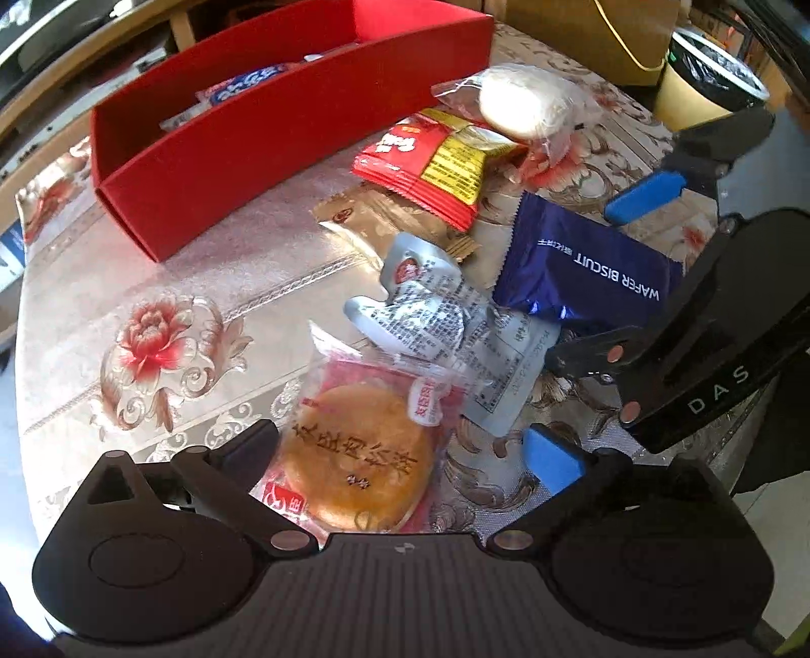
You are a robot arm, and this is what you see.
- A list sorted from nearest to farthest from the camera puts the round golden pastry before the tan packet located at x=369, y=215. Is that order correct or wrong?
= correct
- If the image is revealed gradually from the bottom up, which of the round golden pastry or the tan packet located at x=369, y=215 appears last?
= the tan packet
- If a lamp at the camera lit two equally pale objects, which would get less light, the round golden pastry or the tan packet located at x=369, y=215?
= the tan packet
